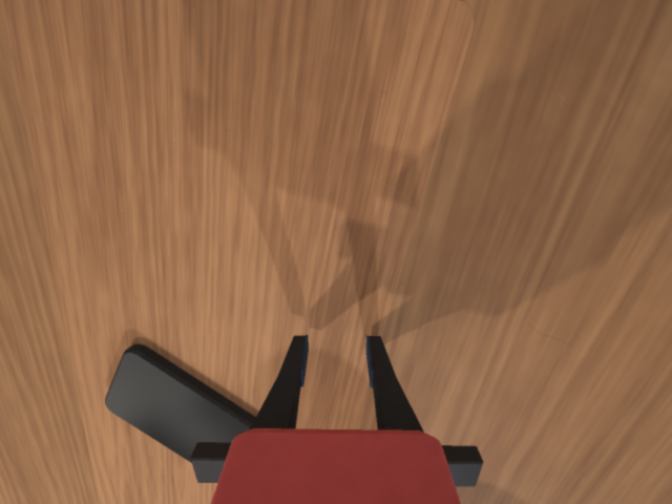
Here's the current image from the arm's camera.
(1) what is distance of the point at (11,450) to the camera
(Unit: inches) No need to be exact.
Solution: 11
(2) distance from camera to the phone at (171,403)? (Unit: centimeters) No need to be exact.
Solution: 20
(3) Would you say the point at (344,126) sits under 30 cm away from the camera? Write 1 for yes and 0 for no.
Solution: 1
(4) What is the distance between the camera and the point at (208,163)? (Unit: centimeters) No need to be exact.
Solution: 14
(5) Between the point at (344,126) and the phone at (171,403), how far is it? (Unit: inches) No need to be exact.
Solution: 8
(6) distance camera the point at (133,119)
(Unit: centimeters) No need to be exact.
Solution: 14
